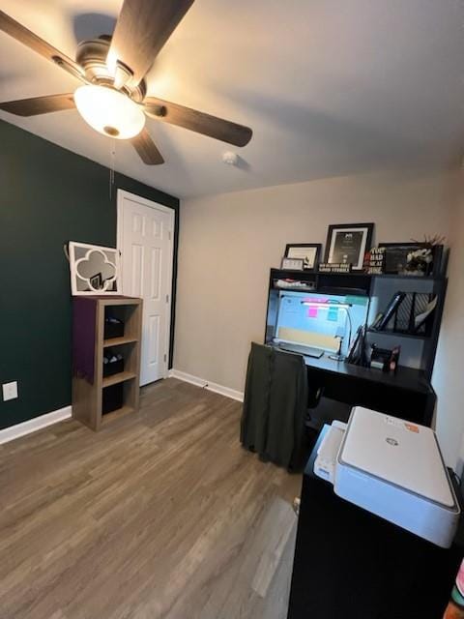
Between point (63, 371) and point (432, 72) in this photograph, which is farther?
point (63, 371)

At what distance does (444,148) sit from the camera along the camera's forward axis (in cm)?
169

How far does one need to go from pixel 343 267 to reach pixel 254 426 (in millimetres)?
1460

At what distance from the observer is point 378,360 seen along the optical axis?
2.08 meters

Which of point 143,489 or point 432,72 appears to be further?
point 143,489

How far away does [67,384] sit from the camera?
2.38 m

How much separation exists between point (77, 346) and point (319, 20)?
2.57 m

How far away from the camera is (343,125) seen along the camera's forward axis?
5.07ft

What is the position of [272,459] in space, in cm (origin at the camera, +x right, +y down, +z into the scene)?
(30, 114, 198)

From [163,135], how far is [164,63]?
2.08 ft

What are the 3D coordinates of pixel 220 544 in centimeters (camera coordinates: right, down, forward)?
(-6, 122, 135)

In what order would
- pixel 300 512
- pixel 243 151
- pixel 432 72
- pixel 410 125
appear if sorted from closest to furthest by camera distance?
1. pixel 300 512
2. pixel 432 72
3. pixel 410 125
4. pixel 243 151

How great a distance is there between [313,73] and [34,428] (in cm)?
305

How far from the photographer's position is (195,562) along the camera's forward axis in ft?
4.14

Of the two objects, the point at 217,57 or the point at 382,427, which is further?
the point at 217,57

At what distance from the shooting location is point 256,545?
1355 mm

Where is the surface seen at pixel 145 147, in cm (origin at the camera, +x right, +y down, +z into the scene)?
(-49, -92, 148)

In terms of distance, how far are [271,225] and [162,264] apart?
1.36 m

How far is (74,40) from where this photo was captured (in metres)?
1.13

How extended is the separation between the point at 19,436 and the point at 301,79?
3.03m

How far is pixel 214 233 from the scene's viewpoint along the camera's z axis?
303cm

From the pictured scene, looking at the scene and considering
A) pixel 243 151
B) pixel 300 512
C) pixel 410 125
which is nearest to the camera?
pixel 300 512

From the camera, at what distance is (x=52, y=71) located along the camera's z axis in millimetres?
1313
